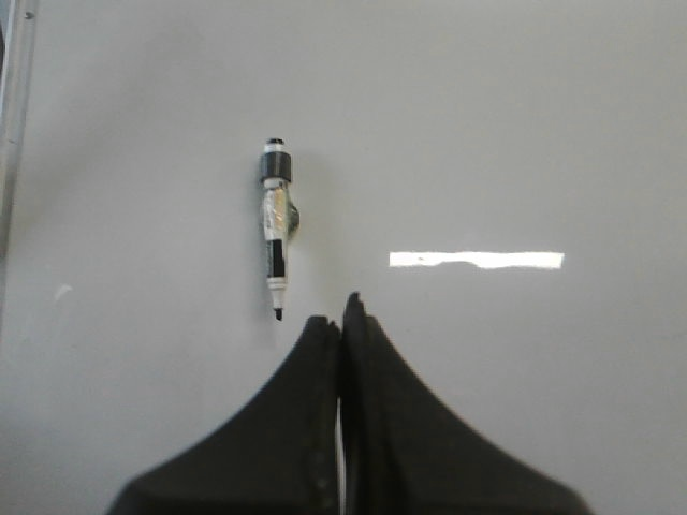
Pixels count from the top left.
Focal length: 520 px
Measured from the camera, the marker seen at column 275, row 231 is 38.3 cm away.
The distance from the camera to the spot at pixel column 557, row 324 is 39.6 cm.
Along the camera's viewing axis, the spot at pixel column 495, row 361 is 39.4 cm out.
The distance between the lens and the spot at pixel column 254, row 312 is 40.1 cm.
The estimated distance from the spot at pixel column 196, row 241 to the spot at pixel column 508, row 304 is 24.3 cm.
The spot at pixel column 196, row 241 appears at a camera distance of 40.9 cm.
